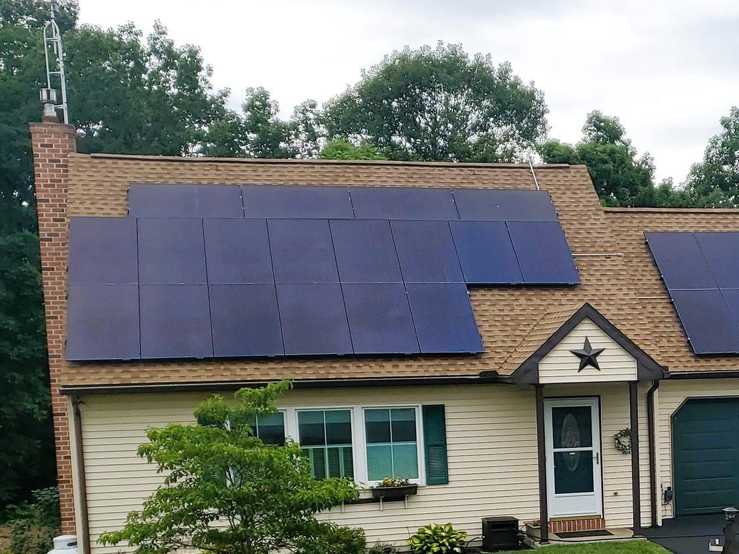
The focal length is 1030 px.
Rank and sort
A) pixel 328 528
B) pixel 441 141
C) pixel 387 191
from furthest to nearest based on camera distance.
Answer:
1. pixel 441 141
2. pixel 387 191
3. pixel 328 528

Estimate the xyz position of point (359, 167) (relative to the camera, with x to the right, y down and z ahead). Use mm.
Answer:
(-184, -2191, 21080)

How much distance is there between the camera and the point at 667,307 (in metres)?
19.3

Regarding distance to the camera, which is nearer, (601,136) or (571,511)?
(571,511)

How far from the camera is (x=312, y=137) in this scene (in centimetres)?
5045

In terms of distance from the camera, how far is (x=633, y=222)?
2133 centimetres

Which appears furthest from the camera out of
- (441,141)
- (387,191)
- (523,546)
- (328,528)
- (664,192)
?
(441,141)

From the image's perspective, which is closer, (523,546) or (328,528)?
(328,528)

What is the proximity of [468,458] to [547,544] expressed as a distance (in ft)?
6.32

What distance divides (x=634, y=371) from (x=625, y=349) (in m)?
0.40

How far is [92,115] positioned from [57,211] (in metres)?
23.7

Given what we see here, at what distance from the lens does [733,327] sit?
1881 cm

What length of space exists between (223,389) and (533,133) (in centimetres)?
3884

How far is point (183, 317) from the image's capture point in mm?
17090

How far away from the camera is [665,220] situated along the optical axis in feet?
70.5

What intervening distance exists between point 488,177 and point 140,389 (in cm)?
879

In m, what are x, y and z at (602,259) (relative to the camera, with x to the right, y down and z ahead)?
(4.48, -0.34, 19.61)

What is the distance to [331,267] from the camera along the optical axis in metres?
18.4

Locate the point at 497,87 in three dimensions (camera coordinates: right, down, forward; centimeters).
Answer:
(646, -953, 5228)

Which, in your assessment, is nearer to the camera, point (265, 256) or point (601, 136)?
point (265, 256)

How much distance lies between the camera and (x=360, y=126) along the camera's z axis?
5142 cm

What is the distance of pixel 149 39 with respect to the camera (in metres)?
47.2

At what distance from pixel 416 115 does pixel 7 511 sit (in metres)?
27.2
